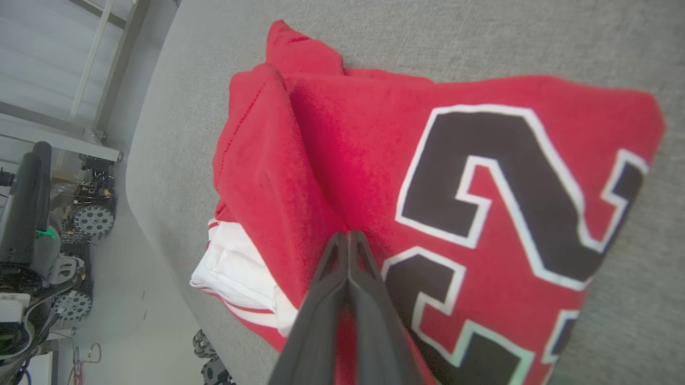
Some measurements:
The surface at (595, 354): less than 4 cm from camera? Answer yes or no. no
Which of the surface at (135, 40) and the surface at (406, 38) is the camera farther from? the surface at (135, 40)
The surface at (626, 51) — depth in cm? 9.6 cm
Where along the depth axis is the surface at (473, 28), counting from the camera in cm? 13.5 cm
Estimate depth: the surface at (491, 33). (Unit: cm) 12.9 cm
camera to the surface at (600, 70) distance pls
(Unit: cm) 10.0 cm
